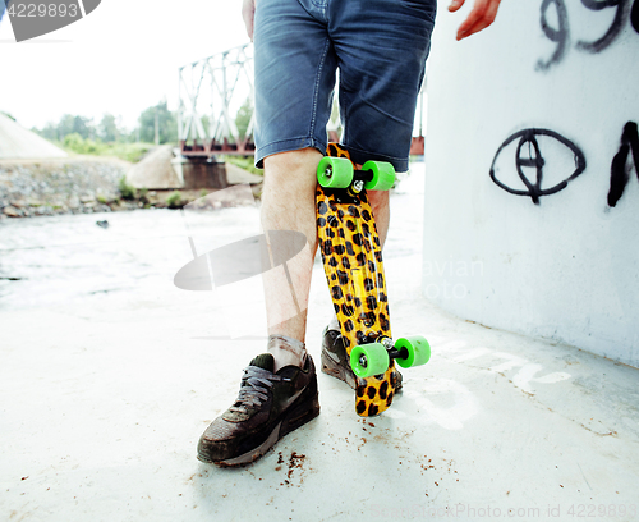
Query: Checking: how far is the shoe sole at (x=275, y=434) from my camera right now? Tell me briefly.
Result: Roughly 100.2 centimetres from the viewpoint.
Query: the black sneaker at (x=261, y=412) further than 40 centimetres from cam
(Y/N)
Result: Y
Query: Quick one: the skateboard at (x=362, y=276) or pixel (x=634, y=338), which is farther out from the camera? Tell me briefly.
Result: pixel (x=634, y=338)
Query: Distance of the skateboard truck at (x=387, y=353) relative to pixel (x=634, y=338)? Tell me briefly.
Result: approx 84.9 centimetres
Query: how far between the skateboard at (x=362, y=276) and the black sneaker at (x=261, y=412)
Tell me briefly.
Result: Estimated: 33.6 centimetres.
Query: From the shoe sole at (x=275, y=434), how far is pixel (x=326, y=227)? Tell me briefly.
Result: I'd say 43.3 centimetres.
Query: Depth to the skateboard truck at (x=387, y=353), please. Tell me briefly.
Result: 93.8 centimetres, roughly.
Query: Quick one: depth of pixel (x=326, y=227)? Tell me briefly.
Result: 100.6 centimetres from the camera.
